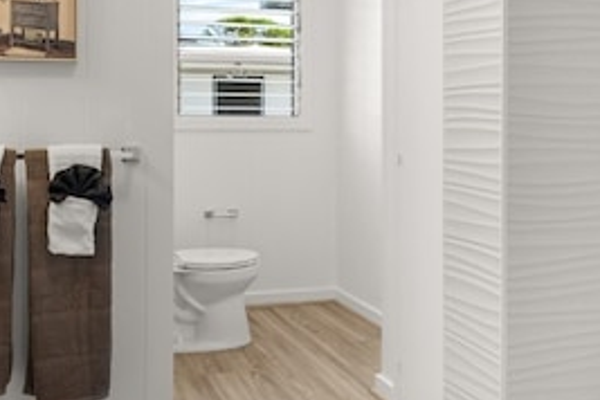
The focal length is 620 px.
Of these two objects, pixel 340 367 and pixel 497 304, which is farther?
pixel 340 367

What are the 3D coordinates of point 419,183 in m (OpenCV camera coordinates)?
(0.45, -0.09, 2.68)

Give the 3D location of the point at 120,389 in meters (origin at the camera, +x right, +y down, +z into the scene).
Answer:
(-0.59, 0.60, 2.03)

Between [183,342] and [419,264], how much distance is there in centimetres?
139

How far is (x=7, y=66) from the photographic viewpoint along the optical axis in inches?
68.6

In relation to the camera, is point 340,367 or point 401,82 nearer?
point 401,82

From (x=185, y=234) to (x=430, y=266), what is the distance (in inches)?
69.2

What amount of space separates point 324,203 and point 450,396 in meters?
3.38

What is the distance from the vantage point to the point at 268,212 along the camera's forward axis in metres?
4.20

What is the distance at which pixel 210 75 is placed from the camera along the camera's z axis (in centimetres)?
396

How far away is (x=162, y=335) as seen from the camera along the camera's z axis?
2.07 meters

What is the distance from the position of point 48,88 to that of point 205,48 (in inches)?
87.1

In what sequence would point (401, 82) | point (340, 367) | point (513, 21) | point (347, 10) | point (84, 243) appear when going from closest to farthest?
point (513, 21)
point (84, 243)
point (401, 82)
point (340, 367)
point (347, 10)

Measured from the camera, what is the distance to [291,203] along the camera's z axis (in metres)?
4.28

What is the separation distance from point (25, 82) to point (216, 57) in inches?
89.7

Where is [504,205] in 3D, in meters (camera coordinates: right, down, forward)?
(0.25, 0.00, 0.87)

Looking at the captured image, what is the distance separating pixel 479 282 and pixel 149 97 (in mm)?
1320

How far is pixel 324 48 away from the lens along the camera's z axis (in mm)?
4229

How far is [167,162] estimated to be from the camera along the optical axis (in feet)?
6.56

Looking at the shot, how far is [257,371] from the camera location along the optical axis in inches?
126

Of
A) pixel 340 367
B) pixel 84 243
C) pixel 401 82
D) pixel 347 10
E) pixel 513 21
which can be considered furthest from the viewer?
pixel 347 10

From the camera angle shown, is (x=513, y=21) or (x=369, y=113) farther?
(x=369, y=113)

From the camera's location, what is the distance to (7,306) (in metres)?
1.75
